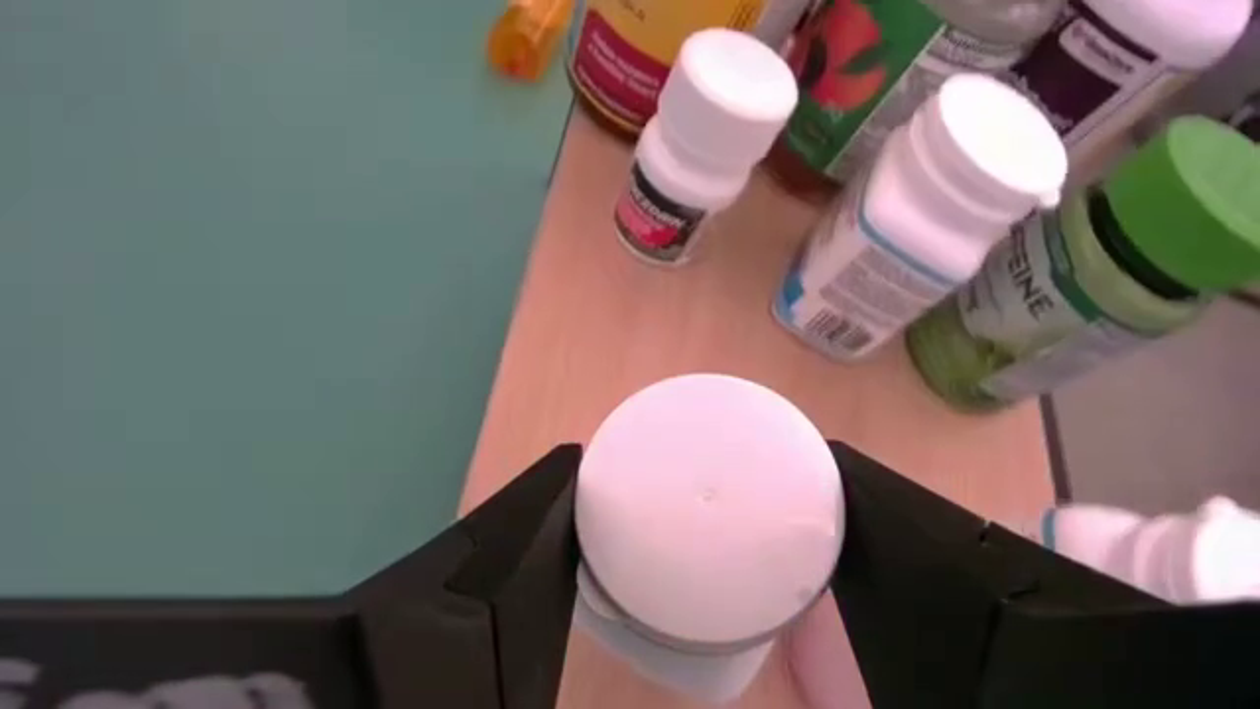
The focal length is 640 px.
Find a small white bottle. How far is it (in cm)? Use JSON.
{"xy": [729, 95], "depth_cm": 16.5}
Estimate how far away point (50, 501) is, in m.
0.263
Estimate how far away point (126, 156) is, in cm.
33.6
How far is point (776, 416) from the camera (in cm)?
9.1
